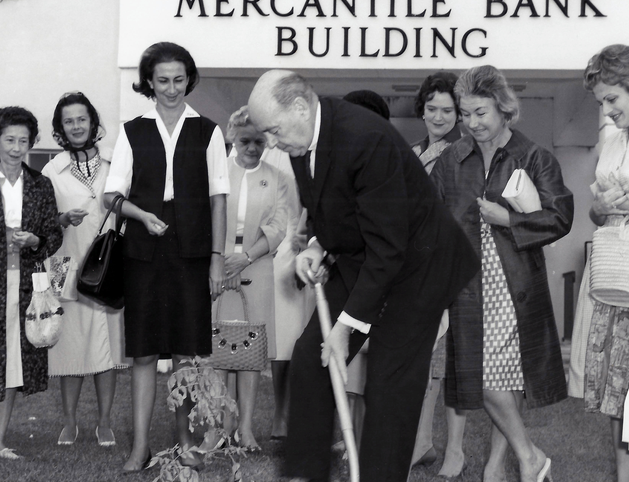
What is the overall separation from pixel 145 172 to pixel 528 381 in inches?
68.4

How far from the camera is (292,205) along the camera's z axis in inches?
219

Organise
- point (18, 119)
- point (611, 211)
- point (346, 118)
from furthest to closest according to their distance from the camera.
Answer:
1. point (18, 119)
2. point (611, 211)
3. point (346, 118)

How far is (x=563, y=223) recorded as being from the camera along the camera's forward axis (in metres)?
4.02

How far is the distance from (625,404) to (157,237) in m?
1.96

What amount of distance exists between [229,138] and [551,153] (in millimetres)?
1829

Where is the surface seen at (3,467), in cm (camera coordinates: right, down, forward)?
(-126, 92, 467)

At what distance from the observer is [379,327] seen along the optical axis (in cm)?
333

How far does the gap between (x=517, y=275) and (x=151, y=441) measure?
2.12m

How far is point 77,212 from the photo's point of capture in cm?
525

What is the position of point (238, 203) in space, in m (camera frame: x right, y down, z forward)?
(-0.37, -0.18, 5.52)

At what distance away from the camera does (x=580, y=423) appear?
626 cm

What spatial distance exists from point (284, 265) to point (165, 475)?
2100mm

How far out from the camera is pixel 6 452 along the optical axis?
4997 mm

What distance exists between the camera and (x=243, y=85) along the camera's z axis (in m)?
9.82

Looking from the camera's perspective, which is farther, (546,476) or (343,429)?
(546,476)

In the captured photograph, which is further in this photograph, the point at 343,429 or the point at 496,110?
the point at 496,110

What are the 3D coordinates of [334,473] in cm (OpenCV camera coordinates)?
(8, 89, 444)

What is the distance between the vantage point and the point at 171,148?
15.4 ft

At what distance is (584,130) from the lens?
10372 millimetres

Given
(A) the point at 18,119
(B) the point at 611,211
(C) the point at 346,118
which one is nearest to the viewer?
(C) the point at 346,118

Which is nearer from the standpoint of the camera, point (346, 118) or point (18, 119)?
point (346, 118)

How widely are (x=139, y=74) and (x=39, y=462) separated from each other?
1673mm
